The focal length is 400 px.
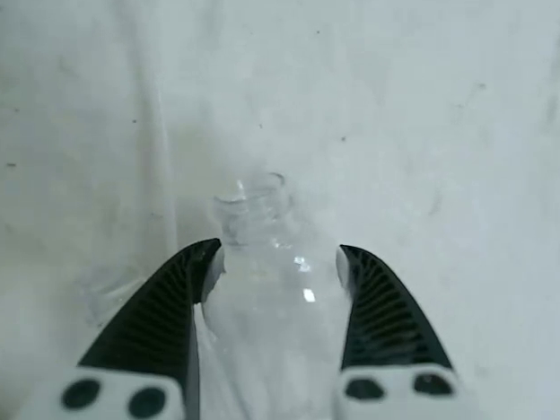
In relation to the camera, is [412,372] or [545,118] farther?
[545,118]

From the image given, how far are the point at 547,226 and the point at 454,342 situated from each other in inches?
2.56

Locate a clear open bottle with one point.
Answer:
(269,290)

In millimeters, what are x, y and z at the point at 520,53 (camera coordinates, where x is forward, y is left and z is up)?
(162, -97, 63)

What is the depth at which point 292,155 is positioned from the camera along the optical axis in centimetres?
15.2

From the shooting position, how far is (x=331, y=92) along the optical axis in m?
0.150

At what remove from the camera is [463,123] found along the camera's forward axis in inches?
6.37

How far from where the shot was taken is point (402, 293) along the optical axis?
107 mm

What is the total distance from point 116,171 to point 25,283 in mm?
49

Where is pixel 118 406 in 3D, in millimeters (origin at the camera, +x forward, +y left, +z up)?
(72, 29, -35)

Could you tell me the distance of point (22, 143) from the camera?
0.135 m

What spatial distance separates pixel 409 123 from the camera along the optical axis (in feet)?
0.516

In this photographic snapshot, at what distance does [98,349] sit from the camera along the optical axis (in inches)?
3.48

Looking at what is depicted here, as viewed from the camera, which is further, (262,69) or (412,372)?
(262,69)

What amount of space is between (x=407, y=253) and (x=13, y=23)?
0.161 meters

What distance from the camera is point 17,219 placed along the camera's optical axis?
0.446 ft

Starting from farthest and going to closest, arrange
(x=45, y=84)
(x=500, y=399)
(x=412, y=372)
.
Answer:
(x=500, y=399) → (x=45, y=84) → (x=412, y=372)
